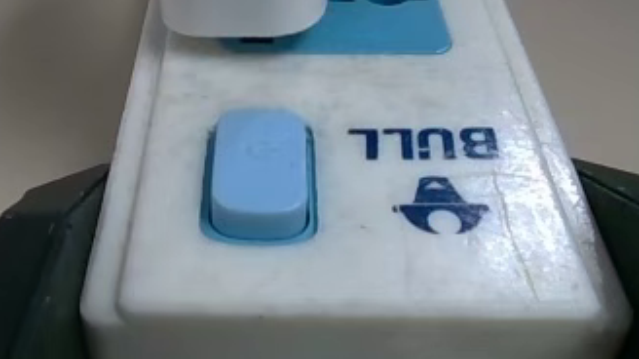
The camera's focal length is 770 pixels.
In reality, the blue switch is 1.2 centimetres wide.
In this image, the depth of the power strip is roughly 7.8 centimetres.
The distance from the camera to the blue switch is 8.5 centimetres.
